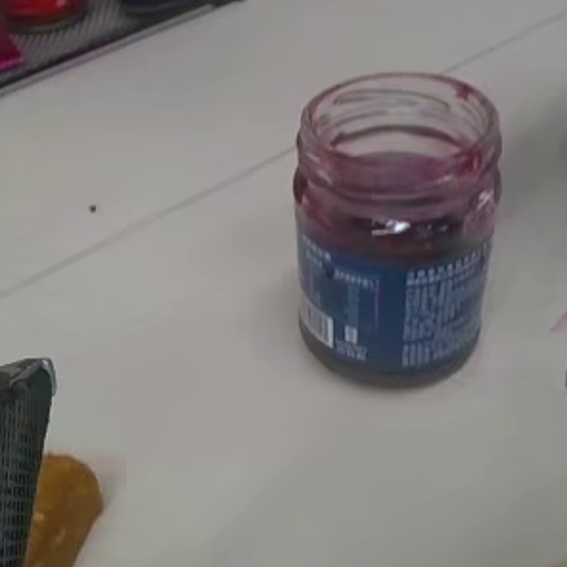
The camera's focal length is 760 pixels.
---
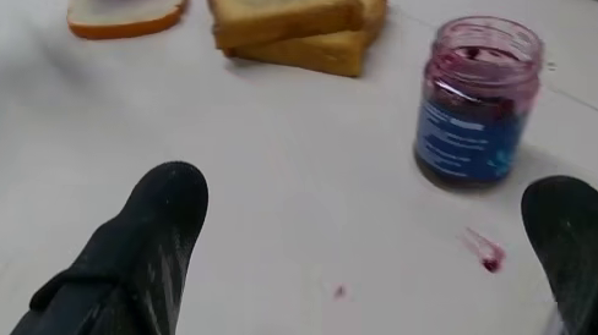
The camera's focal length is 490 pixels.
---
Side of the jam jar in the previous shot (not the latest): right.
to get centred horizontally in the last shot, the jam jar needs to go left.
